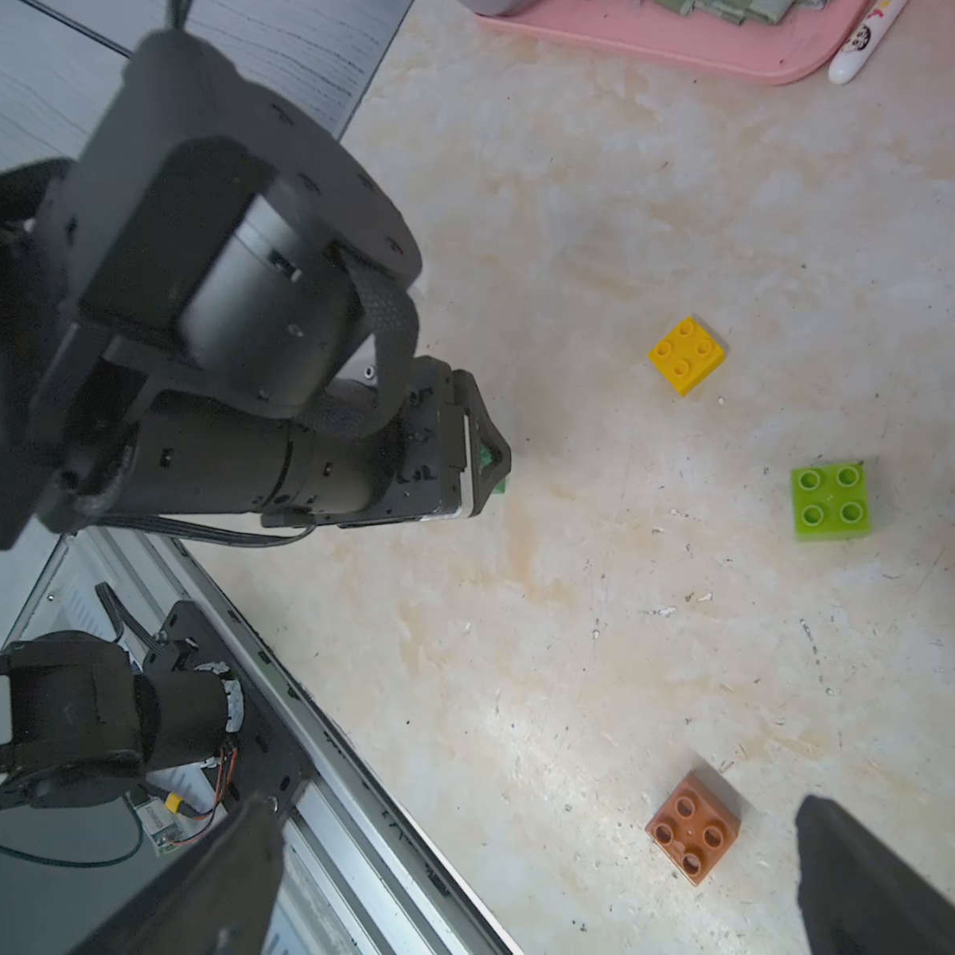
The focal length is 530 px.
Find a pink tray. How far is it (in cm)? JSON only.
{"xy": [754, 51], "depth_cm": 32.8}
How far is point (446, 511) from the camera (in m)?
0.234
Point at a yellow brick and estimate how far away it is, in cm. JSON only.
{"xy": [690, 352], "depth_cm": 30.6}
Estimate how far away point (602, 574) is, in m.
0.315
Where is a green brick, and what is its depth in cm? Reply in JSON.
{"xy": [833, 515], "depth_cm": 25.3}
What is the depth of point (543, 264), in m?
0.372
